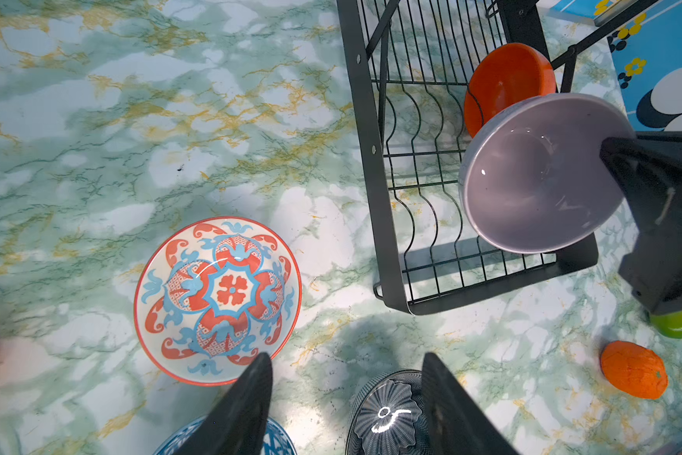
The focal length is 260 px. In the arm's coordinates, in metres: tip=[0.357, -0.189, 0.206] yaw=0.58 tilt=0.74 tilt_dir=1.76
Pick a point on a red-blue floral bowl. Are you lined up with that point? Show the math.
Red-blue floral bowl: pixel (217, 298)
Going straight down, the gripper lands at: (289, 315)
Gap right in the image ≈ -0.063 m
Gap up in the image ≈ 0.011 m
Image right, in the arm's axes = (cos(yaw), sin(yaw)) = (cos(0.58), sin(0.58)) = (0.836, 0.548)
Image up, in the arm's axes = (-sin(yaw), cos(yaw)) = (-0.548, 0.836)
Move = gap right × image right + gap up × image up = -0.063 × (0.836, 0.548) + 0.011 × (-0.548, 0.836) = (-0.059, -0.025) m
Target = tip + move = (0.357, -0.189) + (-0.059, -0.025) = (0.298, -0.214) m
Length of the move = √((-0.059)² + (-0.025)²) = 0.064 m
Lined up (within 0.02 m)? 0.064 ≥ 0.02, so no
